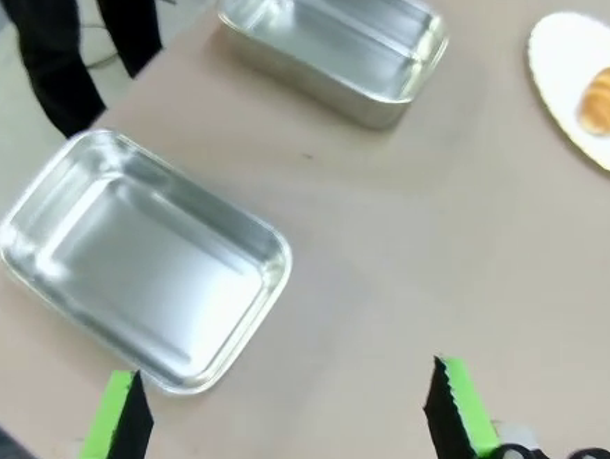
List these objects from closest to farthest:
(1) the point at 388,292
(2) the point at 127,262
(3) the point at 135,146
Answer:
(3) the point at 135,146, (2) the point at 127,262, (1) the point at 388,292

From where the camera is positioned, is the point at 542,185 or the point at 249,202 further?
the point at 542,185

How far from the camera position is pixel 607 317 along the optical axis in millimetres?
411

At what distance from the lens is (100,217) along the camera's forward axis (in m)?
0.372

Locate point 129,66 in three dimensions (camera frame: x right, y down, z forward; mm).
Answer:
(-480, -461, 1301)

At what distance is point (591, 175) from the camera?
0.462m

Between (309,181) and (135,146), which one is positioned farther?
(309,181)

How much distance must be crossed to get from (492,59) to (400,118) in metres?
0.148

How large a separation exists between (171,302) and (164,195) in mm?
83

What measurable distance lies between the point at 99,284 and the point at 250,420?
0.151 m

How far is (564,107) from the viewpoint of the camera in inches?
18.80

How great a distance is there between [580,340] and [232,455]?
312 mm

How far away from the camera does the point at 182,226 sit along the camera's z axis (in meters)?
0.379

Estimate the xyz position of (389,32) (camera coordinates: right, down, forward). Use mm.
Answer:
(86, -191, 464)

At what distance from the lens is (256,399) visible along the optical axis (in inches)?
13.59

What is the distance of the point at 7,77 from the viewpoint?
140.2 centimetres

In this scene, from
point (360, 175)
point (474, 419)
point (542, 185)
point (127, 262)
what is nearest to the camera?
point (474, 419)

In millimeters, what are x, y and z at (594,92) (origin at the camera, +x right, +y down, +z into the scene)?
(310, -145, 464)

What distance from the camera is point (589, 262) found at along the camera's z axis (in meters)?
0.427

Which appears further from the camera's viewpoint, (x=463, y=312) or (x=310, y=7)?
(x=310, y=7)

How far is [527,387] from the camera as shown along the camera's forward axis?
0.377 m

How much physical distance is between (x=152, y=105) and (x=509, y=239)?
332 mm

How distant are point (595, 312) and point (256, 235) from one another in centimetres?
31.9
